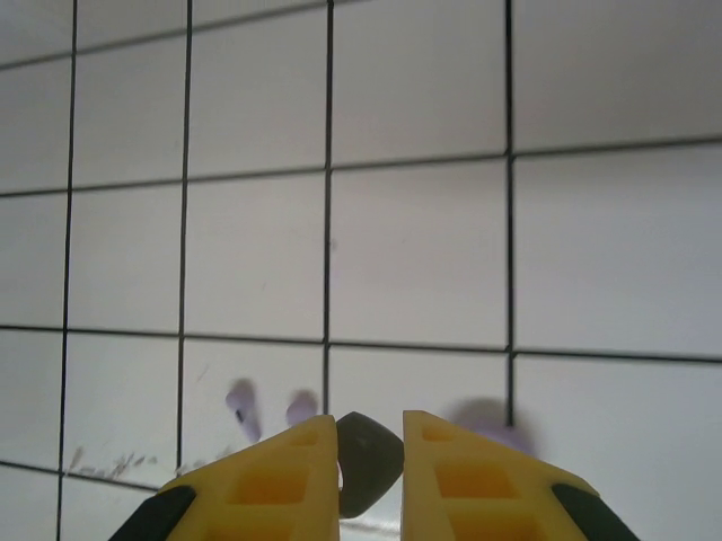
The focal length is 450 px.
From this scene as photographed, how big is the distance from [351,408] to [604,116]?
19.9 centimetres

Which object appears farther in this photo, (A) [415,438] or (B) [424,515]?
(A) [415,438]

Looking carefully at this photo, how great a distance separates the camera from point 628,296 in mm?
210

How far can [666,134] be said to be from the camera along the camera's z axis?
0.21m

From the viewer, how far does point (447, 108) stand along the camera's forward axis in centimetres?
23.9

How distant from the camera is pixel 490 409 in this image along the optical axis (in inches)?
8.90

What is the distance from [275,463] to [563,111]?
220 mm

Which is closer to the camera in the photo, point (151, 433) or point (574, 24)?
point (574, 24)

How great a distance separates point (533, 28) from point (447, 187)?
9.1 centimetres

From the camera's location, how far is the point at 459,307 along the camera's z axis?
0.764ft

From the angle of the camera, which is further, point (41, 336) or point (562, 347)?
point (41, 336)

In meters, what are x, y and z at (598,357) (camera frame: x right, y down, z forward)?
(0.114, 0.040, 0.213)

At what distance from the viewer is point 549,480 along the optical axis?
6.3 centimetres

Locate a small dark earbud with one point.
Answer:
(367, 459)

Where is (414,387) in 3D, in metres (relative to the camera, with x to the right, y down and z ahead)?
(0.029, 0.060, 0.238)

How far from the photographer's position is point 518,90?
0.749 ft

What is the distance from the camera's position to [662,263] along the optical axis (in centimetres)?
20.6

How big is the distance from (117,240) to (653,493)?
1.117 feet
